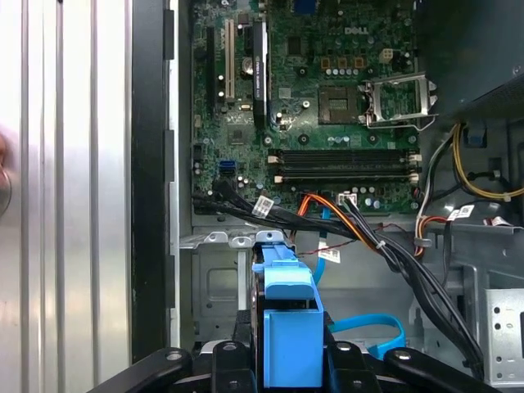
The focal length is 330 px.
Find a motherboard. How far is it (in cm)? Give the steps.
Position in the image: (327, 98)
Endpoints: (193, 107), (430, 107)
Size in the image = 430 − 193 = 237 px
Real size ≈ 24.5 cm
Depth = focal length × real size / size in the image = 330 × 24.5 / 237 = 34.1 cm
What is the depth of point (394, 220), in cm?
35.4
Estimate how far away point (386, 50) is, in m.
0.343
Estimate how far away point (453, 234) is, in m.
0.288
